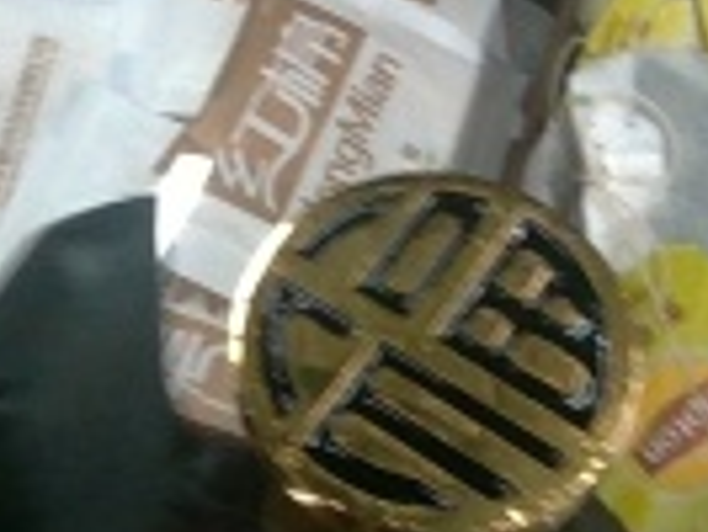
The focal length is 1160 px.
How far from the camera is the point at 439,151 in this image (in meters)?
0.183

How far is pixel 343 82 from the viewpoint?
7.13 inches

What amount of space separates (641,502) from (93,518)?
0.075m

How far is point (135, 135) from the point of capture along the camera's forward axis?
16.8 centimetres

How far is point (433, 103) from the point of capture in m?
0.187

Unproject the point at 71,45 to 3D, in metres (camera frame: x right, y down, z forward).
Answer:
(-0.044, -0.035, 0.181)

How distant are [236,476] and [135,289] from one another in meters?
0.045

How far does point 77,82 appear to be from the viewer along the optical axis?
17.5 cm

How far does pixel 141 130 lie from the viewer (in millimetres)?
169

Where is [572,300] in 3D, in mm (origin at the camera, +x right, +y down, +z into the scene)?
(22, 4, 119)

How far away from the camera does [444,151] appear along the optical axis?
7.23 inches

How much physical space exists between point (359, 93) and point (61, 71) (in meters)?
0.046

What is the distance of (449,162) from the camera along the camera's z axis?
0.183m

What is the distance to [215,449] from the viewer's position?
134 millimetres

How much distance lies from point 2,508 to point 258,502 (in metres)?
0.062

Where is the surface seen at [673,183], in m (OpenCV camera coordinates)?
(0.038, -0.010, 0.137)
